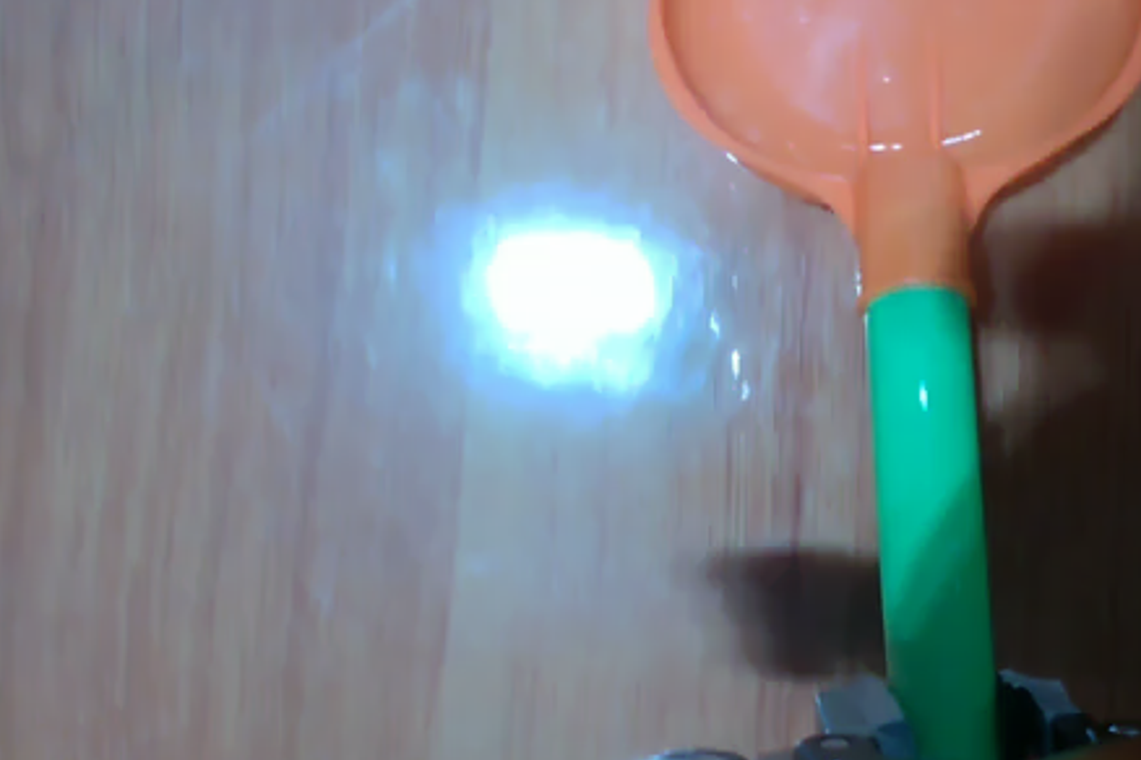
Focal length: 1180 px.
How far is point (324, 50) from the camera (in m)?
0.266
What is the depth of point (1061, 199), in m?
0.265
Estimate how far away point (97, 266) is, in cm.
27.6
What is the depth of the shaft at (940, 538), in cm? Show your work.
Physical size ~ 1.6 cm
Edges: (880, 543), (984, 536)
Apparent size = sqrt((984 - 880)**2 + (543 - 536)**2) = 104 px
Distance = focal length * physical size / apparent size = 1180 * 1.6 / 104 = 18.2 cm
